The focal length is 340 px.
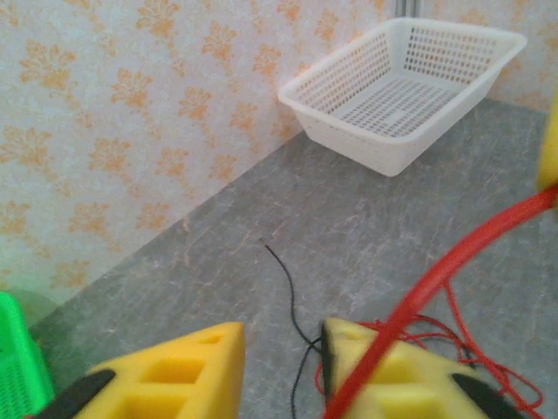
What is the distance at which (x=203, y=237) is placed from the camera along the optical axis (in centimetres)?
54.3

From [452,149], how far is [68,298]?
647 millimetres

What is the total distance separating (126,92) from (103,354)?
1.120 ft

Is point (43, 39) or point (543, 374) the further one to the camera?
point (43, 39)

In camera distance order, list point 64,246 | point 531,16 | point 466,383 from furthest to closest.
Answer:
point 531,16 > point 64,246 > point 466,383

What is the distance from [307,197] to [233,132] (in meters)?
0.167

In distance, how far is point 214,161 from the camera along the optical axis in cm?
57.8

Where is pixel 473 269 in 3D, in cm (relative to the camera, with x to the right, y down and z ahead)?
(24.2, 7.2, 41.4)

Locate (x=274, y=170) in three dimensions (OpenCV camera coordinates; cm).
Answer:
(-0.1, -7.1, 61.4)

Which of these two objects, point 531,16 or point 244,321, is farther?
point 531,16

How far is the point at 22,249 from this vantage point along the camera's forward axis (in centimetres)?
44.2

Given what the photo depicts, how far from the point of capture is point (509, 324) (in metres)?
0.364

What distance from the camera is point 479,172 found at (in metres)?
0.512

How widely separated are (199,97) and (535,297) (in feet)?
1.635

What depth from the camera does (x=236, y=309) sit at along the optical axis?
44.5 centimetres

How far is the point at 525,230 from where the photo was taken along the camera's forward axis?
434 mm

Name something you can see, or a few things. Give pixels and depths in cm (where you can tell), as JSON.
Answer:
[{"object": "black wire", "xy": [292, 300]}, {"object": "white basket", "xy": [410, 87], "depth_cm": 68.7}, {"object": "taut red wire", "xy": [440, 275]}]

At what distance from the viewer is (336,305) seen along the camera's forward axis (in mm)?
420
